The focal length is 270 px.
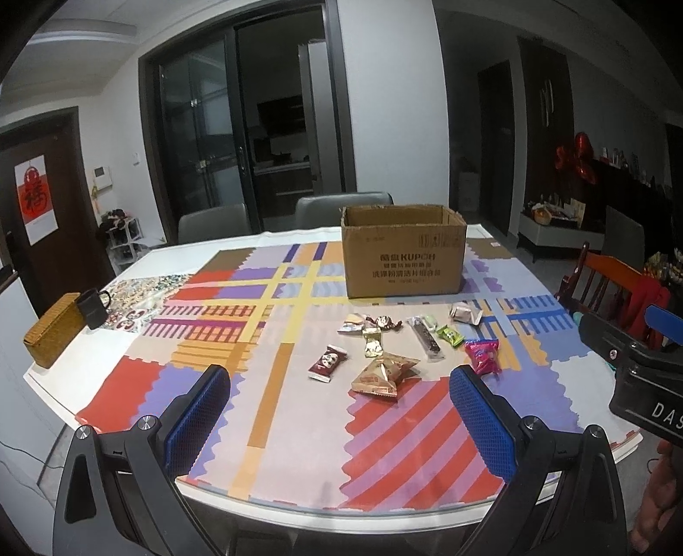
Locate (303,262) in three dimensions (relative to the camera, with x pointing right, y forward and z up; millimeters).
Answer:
(-102, 713, 42)

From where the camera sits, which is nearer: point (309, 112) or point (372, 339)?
point (372, 339)

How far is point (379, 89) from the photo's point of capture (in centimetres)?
127.3

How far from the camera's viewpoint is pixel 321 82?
1.397 m

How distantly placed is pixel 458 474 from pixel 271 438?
22.7 cm

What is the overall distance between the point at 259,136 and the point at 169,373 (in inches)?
150.82

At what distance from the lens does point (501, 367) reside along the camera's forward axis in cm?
33.7

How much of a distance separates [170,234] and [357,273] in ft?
6.587

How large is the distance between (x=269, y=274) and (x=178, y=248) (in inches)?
25.54

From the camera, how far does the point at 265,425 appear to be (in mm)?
297

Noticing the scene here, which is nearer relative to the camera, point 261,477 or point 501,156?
point 261,477

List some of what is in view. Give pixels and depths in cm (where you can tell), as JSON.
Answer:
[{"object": "pink packet", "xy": [482, 355], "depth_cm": 32.8}, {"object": "gold pyramid packet", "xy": [382, 372], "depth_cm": 31.9}, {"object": "dark red packet", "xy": [327, 364], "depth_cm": 36.6}, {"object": "long dark bar", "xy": [427, 336], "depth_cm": 39.9}, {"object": "open cardboard box", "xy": [405, 252], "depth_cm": 47.5}, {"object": "woven box", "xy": [52, 328]}]

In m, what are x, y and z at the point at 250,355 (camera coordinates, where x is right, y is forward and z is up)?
(-0.152, 0.414, -0.129)

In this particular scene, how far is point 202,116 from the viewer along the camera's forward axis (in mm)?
1480

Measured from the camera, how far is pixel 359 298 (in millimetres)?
536

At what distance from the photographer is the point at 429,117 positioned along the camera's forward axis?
132.8 centimetres

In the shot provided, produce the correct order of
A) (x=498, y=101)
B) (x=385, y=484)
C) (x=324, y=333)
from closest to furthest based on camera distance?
(x=385, y=484)
(x=324, y=333)
(x=498, y=101)

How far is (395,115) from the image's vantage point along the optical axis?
52.97 inches
